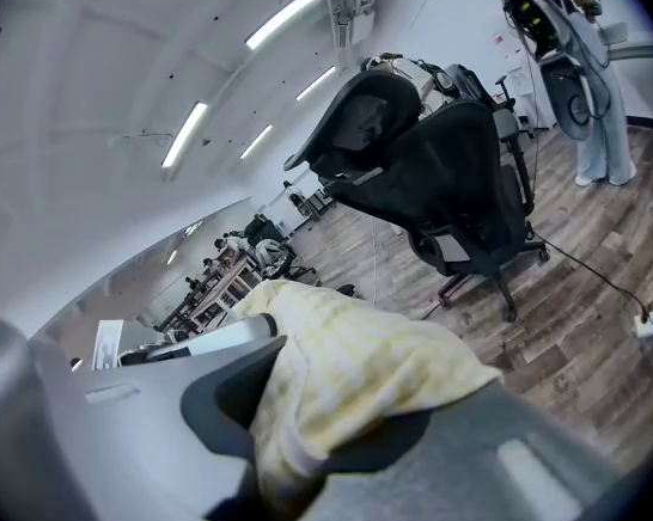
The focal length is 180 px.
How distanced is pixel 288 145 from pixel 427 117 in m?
5.423

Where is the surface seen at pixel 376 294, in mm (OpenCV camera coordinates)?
(390, 268, 1396)

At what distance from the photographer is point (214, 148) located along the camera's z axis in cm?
339.4

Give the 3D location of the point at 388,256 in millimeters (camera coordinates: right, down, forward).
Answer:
(583, -36, 1674)

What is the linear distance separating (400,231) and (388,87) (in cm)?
171.0

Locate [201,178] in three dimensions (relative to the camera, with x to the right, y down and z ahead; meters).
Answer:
(-3.239, -2.117, 3.773)

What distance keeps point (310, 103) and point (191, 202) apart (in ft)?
13.587

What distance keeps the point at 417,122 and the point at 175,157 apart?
10.859 ft

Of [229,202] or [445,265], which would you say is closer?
[445,265]

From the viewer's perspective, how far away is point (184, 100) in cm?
179.2

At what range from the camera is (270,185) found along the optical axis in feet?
16.405

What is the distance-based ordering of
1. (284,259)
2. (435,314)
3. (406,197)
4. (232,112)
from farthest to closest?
(232,112)
(284,259)
(435,314)
(406,197)

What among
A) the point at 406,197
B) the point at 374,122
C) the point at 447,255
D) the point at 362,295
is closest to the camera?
the point at 374,122

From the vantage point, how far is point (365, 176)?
378 mm

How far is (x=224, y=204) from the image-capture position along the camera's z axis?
4191 mm

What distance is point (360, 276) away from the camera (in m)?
1.731

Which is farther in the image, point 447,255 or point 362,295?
point 362,295

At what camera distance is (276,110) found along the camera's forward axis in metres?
3.714

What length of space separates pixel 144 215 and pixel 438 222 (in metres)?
4.199

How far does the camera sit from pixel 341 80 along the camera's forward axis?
3.627 meters

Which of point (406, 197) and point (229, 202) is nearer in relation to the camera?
point (406, 197)

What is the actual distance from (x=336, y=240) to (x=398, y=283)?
1.729 meters

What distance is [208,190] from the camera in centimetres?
387.0
